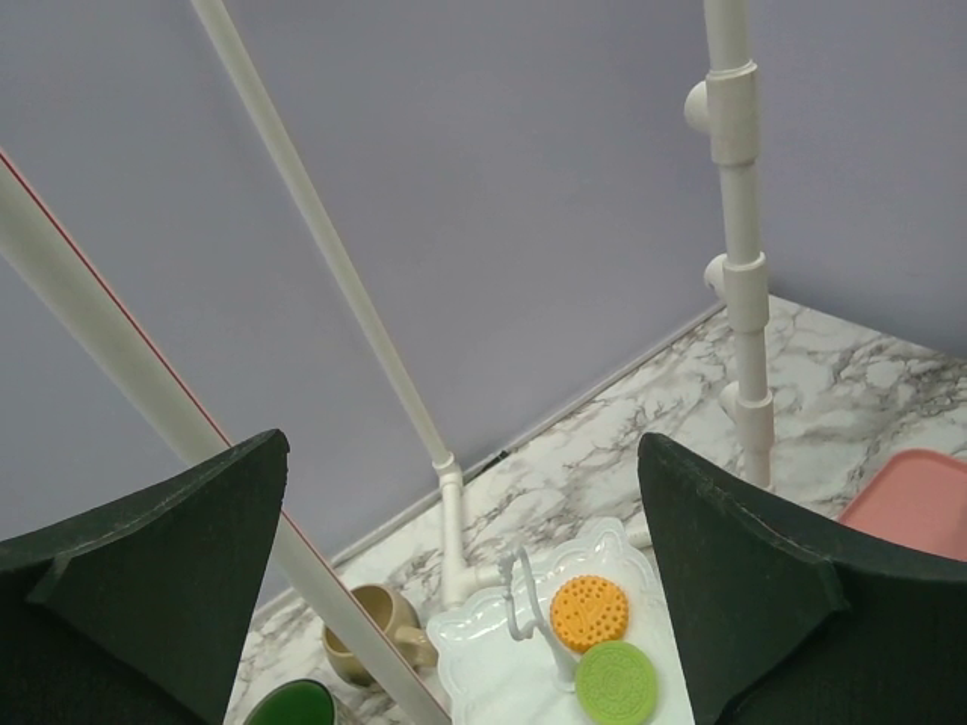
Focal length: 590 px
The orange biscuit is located twenty-five centimetres from the end effector's fingertips.
